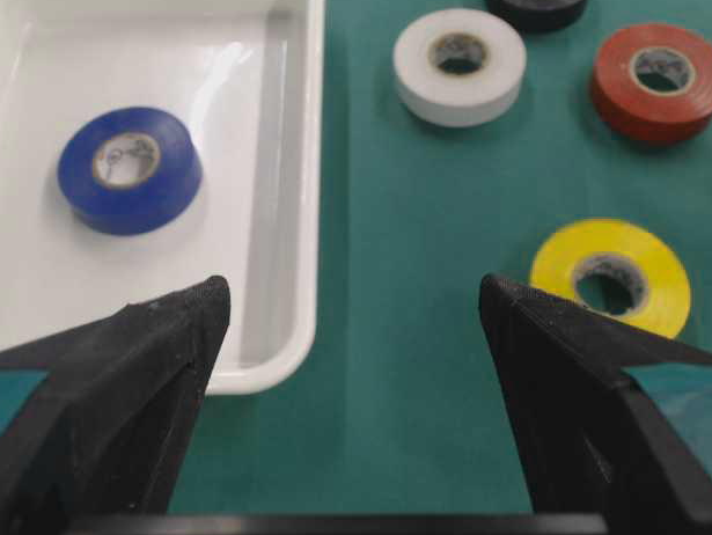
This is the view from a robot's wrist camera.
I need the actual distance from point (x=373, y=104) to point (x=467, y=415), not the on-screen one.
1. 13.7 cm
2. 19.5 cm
2. 19.5 cm
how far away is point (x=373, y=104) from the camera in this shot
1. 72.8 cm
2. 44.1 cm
2. 44.1 cm
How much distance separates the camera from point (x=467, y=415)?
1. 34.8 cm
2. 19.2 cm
1. 34.8 cm
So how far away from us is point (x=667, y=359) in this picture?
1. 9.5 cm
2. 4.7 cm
1. 9.5 cm
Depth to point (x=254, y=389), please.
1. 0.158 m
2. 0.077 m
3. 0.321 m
3. 0.321 m
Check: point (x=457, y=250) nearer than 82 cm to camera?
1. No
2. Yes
2. Yes
